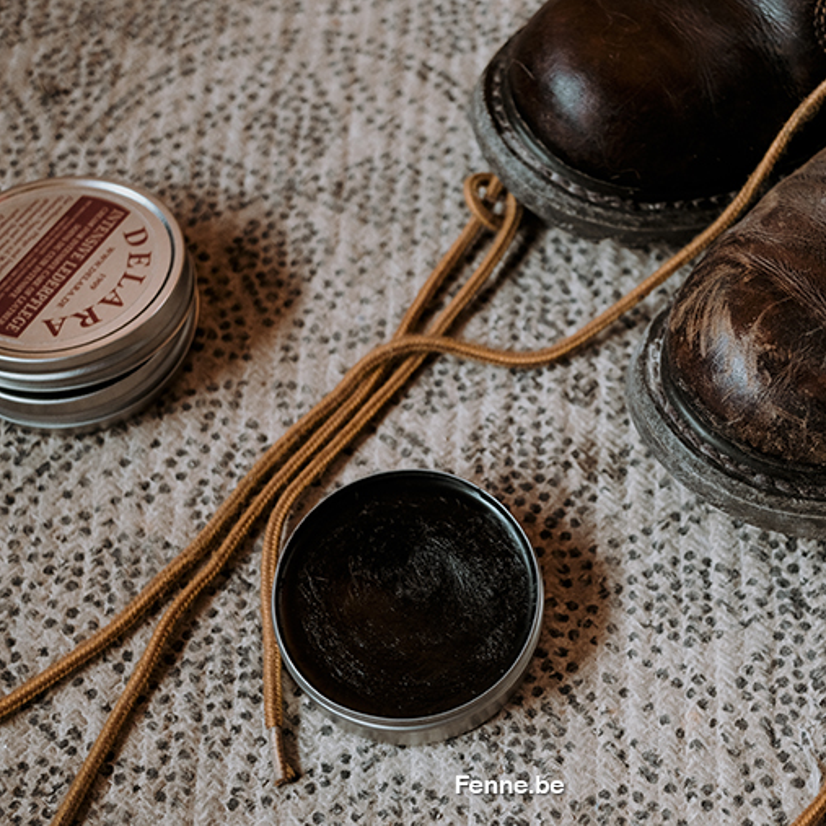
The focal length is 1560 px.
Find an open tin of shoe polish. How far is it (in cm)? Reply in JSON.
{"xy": [409, 605], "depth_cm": 41.4}
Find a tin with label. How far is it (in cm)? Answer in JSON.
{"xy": [64, 302], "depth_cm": 44.7}
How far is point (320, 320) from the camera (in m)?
0.484
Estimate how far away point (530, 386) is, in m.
0.470
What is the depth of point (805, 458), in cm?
40.3
